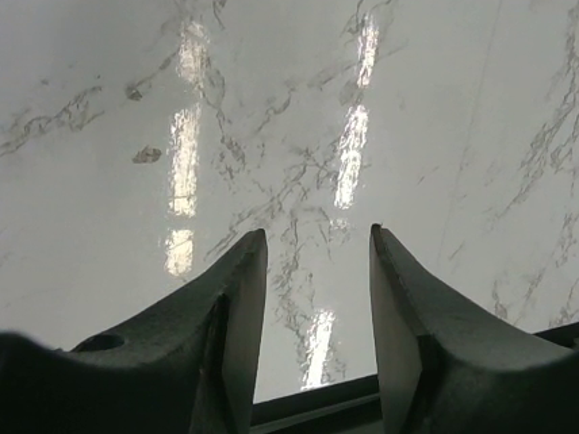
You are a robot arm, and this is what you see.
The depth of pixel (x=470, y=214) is 31cm.
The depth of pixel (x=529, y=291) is 36cm.
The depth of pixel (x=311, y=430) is 32cm.
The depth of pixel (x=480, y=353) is 7cm.
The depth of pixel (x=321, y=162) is 25cm.
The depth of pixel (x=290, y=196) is 25cm.
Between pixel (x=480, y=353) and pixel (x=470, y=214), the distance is 25cm.
